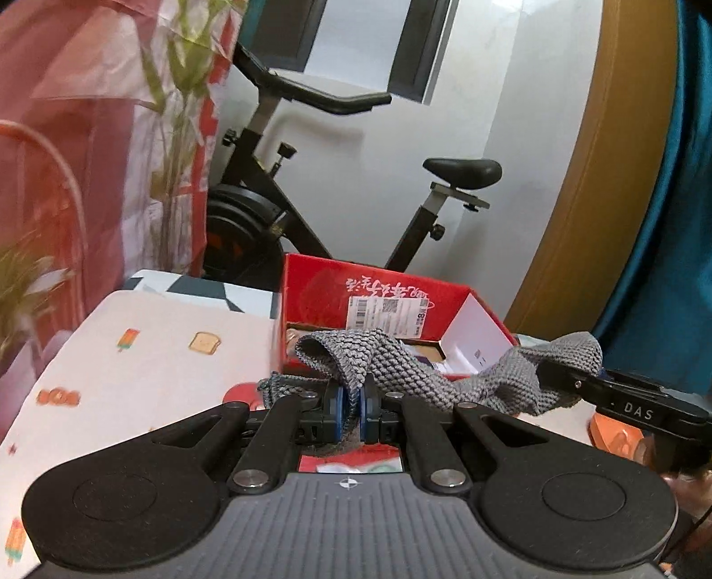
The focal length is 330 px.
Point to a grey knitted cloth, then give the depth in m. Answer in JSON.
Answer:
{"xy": [401, 370], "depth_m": 0.150}

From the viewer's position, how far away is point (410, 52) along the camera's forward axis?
1124 mm

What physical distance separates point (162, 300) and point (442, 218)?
1122 millimetres

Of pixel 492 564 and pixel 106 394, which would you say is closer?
pixel 492 564

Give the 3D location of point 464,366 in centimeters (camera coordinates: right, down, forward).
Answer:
(16.7, 11.6, 48.4)

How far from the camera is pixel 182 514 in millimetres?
43

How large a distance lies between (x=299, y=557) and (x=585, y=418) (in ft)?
2.181

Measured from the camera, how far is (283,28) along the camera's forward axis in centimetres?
105.5

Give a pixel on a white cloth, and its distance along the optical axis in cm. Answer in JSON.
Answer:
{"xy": [146, 357], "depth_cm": 37.6}

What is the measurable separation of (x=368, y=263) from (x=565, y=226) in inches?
32.12

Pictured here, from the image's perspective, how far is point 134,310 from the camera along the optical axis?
0.446 meters

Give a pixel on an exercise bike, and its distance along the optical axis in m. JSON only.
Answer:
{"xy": [275, 213], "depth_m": 0.967}

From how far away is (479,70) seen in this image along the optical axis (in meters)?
1.039

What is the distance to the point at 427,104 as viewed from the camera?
111.7 cm

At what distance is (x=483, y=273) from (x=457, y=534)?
3.721 ft

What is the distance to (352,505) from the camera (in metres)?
0.051

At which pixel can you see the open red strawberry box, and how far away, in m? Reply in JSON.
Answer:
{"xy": [320, 285], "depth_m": 0.491}

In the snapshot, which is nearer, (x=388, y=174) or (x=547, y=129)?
(x=547, y=129)

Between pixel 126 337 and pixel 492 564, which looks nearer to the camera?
pixel 492 564

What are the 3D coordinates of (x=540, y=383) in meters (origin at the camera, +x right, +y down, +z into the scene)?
(0.142, 0.070, 0.221)

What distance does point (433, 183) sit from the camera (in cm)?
99.2
